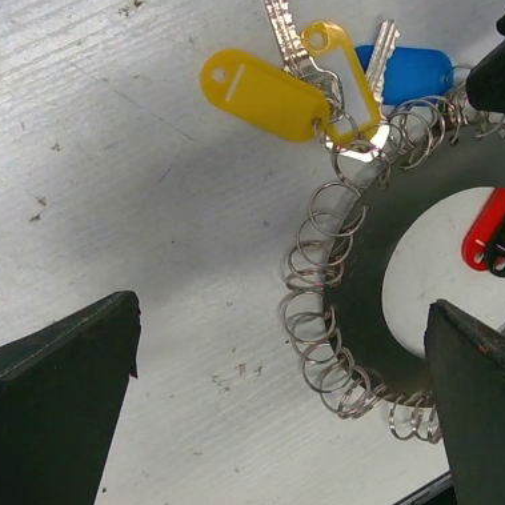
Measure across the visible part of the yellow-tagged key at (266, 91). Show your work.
Actual size ≈ 2.1 cm
Edge pixels: (250, 123), (277, 70)
Apparent size = √((277 - 250)² + (123 - 70)²) = 59 px
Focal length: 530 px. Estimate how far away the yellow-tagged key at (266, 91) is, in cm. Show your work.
Depth = focal length × actual size / apparent size = 530 × 2.1 / 59 = 18.9 cm
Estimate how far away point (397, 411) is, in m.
0.258
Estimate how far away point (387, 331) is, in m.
0.239
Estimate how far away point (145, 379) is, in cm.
21.4
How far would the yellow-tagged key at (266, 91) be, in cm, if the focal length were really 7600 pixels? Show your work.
Depth = focal length × actual size / apparent size = 7600 × 2.1 / 59 = 270.5 cm
